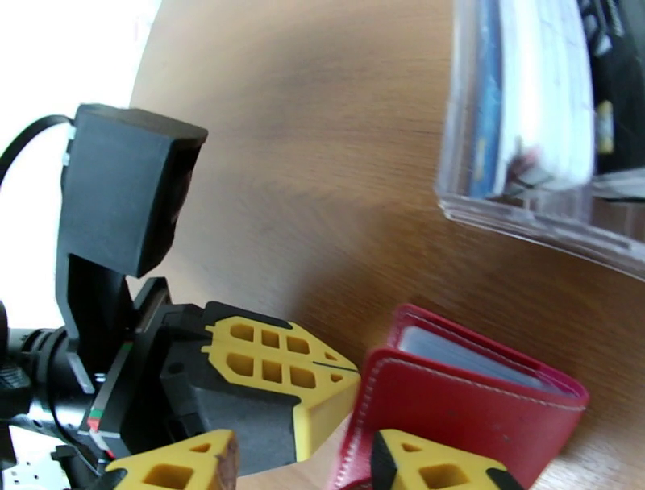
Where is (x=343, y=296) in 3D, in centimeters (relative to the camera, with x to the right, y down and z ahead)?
(1.1, 1.4, 15.0)

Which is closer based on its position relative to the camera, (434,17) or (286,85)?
(434,17)

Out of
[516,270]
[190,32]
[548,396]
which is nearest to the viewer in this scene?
[548,396]

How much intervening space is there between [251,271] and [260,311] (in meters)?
0.024

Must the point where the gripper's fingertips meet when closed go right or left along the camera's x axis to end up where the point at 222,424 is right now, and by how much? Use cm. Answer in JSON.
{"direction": "left", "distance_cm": 3.5}

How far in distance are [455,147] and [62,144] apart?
54.0 centimetres

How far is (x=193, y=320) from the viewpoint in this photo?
0.127 meters

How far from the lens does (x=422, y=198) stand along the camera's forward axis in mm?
122

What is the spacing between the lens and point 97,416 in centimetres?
7.8

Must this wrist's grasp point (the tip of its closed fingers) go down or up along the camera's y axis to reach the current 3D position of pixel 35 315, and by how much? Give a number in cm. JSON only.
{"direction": "down", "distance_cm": 3.5}

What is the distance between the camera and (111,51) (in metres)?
0.383

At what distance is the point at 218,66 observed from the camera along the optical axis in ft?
0.729

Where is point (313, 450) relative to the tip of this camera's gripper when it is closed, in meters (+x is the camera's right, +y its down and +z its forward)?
(-0.004, 0.021, 0.024)

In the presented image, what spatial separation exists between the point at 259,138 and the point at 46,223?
1.472ft

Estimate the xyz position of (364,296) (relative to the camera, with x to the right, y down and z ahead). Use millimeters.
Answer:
(19, 13, 142)

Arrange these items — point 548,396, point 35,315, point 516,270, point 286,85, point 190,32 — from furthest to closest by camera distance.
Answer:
point 35,315 > point 190,32 > point 286,85 > point 516,270 > point 548,396

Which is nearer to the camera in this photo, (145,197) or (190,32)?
(145,197)

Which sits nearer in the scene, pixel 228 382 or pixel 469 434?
pixel 469 434

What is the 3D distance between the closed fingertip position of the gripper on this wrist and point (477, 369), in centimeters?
5.3

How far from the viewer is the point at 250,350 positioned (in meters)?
0.120

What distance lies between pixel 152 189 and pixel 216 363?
6.2 cm

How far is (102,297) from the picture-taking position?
3.96 inches

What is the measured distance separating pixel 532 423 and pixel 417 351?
2.05 inches

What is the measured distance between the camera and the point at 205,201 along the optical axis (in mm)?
231

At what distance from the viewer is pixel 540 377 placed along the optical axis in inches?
3.49

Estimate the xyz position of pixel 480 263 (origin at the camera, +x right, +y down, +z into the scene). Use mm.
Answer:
(56, -1, 107)

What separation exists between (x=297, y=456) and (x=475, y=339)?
7.8 cm
